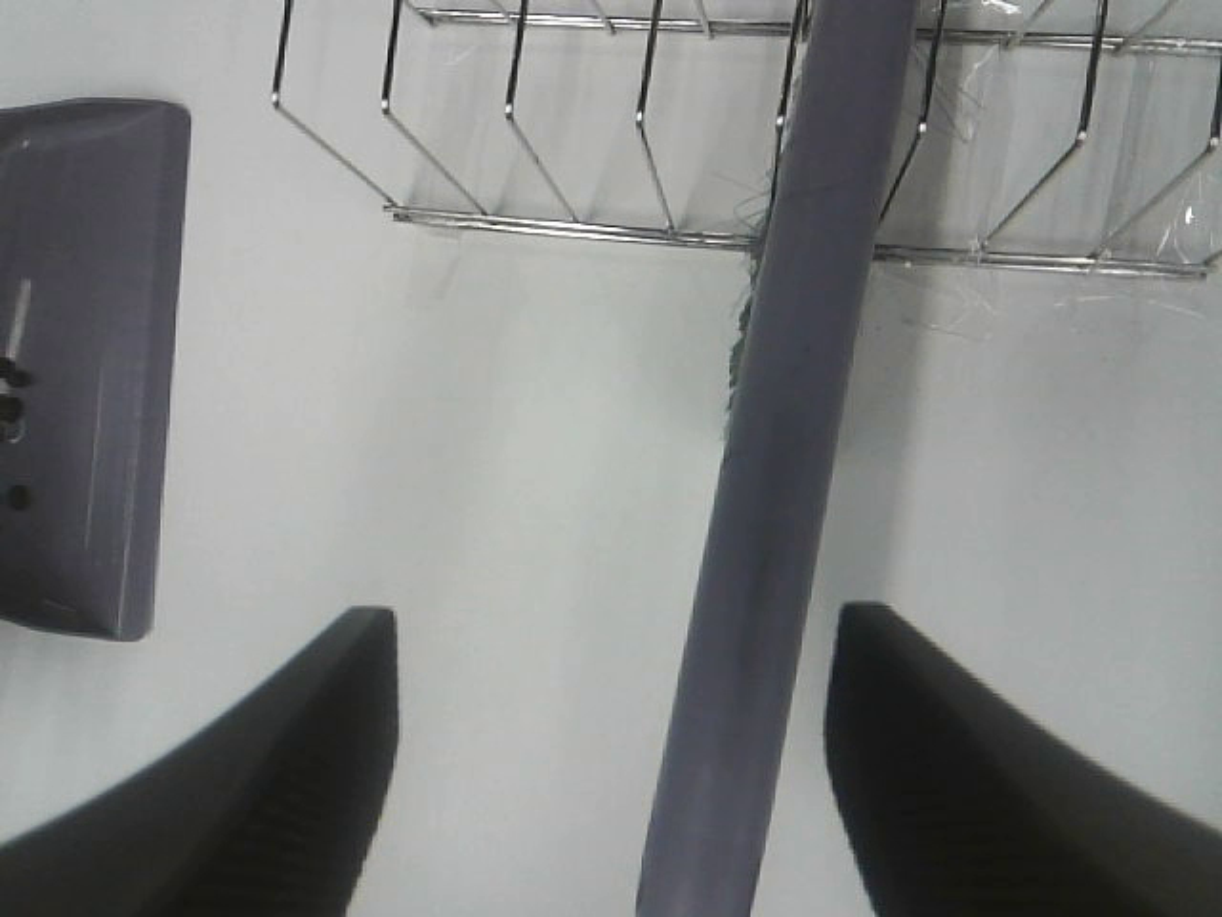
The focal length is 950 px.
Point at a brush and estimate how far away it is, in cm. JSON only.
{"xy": [793, 480], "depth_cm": 23.4}
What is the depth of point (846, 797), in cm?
11.3
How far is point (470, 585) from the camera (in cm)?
37.9
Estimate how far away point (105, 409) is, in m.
0.405
